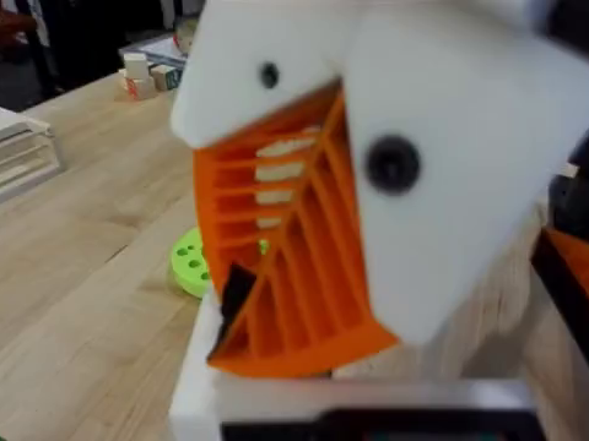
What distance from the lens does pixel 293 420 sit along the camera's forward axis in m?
0.088

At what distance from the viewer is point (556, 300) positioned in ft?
0.566

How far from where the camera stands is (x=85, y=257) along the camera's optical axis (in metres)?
0.411

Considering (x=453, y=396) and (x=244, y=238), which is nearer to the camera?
(x=453, y=396)

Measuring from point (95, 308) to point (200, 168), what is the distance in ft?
0.877

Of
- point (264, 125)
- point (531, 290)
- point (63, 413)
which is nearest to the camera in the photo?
point (264, 125)

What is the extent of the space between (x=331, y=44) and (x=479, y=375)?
0.294 meters

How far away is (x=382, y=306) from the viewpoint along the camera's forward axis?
102 mm

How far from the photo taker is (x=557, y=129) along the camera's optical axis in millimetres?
76

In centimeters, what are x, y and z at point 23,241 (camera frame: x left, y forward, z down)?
(24.6, 42.6, 2.0)

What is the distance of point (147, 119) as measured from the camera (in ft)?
2.096

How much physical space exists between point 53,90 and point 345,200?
2620 millimetres

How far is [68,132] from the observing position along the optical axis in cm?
60.1

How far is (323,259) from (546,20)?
0.232 feet

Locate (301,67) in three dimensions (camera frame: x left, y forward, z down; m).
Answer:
(-0.002, 0.111, -0.038)

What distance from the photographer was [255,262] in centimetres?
15.0

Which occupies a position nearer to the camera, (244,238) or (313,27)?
(313,27)

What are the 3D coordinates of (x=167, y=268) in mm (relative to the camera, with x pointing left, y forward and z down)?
(111, 402, 43)

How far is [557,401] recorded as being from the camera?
0.302 meters

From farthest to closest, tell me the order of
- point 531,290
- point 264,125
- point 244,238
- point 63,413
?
point 531,290, point 63,413, point 244,238, point 264,125

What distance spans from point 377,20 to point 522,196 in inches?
1.81

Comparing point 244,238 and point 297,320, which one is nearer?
point 297,320

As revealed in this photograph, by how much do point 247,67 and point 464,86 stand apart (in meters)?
0.059
